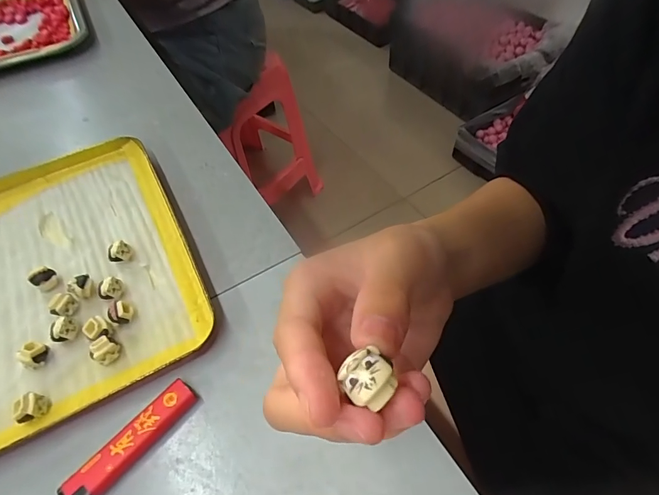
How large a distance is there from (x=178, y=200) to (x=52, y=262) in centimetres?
10.5

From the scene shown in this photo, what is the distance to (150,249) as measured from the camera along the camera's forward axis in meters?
0.313

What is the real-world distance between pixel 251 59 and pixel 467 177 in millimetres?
786

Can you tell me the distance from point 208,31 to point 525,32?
1.171m

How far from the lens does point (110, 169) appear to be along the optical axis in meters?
0.365

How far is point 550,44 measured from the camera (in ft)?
4.491

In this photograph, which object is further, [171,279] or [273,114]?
[273,114]

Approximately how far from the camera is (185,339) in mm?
271

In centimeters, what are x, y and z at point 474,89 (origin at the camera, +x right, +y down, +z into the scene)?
(57.9, -63.1, 163.3)

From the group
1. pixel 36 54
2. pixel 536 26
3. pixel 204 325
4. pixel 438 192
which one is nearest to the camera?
pixel 204 325

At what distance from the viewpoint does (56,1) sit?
0.561 m

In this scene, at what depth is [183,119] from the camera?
0.412 metres

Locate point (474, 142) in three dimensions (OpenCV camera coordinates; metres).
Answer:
(0.466, -0.335, 1.309)

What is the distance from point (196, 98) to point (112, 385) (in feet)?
2.192

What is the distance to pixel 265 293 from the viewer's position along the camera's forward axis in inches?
11.55

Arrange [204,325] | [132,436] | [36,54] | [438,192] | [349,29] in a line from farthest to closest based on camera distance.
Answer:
[349,29], [438,192], [36,54], [204,325], [132,436]

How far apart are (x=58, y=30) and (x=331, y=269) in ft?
1.844

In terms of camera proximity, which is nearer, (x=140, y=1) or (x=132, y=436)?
(x=132, y=436)

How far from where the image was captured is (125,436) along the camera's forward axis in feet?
0.744

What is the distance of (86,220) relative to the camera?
32.9 centimetres

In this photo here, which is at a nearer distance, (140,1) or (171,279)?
(171,279)

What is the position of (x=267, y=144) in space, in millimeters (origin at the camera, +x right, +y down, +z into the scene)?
(-226, -378, 1495)

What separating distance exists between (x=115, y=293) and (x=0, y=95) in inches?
14.23
